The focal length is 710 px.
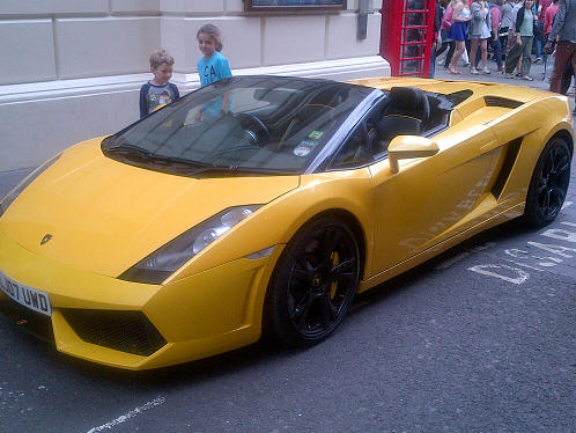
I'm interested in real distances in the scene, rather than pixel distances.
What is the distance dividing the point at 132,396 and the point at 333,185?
1.39 metres

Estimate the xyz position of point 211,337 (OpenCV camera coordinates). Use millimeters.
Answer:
(-337, 530, 3116)

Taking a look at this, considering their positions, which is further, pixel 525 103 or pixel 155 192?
pixel 525 103

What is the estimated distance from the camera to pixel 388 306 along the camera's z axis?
4.16 metres

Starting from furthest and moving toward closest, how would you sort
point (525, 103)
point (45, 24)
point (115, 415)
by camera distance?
1. point (45, 24)
2. point (525, 103)
3. point (115, 415)

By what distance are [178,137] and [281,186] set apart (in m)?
0.94

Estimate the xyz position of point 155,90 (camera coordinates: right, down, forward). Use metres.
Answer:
(-1.04, -0.99, 5.60)

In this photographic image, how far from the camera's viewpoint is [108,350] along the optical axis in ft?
9.92

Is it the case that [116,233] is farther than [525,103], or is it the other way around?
[525,103]

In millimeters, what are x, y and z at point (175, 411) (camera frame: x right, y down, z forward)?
(-480, 830, 3017)

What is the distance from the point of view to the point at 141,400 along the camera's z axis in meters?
3.09

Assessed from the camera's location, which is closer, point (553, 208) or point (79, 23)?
point (553, 208)

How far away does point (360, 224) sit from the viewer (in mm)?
3707

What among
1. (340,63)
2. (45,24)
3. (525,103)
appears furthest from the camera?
(340,63)

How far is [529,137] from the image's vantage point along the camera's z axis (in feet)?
16.5

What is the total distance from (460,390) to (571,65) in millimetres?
9124

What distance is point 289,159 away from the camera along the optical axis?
3.69 meters

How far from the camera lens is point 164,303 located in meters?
2.91

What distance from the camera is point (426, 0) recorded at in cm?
1264

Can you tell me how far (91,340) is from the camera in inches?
120

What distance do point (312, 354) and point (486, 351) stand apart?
0.89 m

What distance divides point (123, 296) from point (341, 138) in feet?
5.03

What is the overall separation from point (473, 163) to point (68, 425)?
2891mm
